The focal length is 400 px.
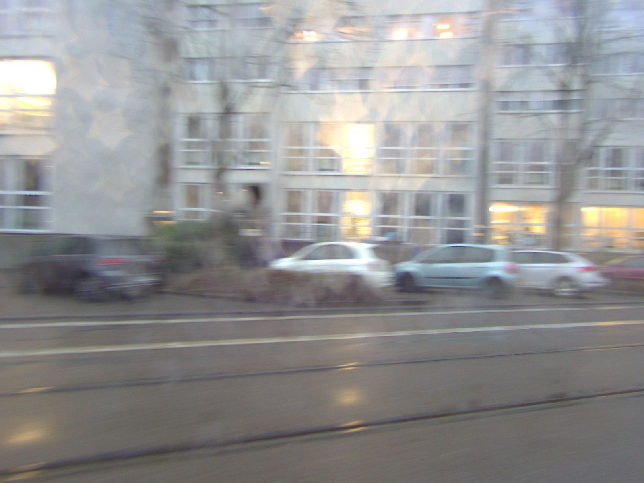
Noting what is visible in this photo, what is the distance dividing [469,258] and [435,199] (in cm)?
1082

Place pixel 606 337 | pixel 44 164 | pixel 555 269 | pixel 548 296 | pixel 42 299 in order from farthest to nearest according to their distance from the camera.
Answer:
pixel 44 164, pixel 555 269, pixel 548 296, pixel 42 299, pixel 606 337

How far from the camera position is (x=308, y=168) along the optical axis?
2293cm

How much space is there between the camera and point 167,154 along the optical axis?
25064 millimetres

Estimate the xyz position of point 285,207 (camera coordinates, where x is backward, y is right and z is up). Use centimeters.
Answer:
(-2319, -214, 192)

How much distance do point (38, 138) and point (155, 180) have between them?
7938 millimetres

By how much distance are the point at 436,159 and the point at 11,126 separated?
65.1 ft

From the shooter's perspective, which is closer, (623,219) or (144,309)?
(144,309)

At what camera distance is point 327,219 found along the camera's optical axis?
25321 millimetres

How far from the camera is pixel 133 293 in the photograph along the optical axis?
931 centimetres

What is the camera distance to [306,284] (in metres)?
9.38

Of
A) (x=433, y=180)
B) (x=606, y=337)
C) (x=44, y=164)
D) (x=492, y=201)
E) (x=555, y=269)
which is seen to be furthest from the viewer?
(x=492, y=201)

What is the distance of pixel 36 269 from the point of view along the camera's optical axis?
925cm

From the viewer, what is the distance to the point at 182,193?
22529mm

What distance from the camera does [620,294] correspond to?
1289 cm

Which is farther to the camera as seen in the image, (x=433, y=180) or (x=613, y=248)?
(x=613, y=248)

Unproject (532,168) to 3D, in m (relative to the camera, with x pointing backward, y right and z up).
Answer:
(-25.51, 13.28, 4.40)

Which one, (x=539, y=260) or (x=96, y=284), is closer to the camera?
(x=96, y=284)

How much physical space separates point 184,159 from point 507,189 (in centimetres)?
1994

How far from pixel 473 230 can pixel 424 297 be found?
13.5m

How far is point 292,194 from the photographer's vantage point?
2808cm

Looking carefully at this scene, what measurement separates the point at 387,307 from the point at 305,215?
14408 mm

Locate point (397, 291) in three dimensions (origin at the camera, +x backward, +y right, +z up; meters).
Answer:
(-11.70, 2.20, -1.41)
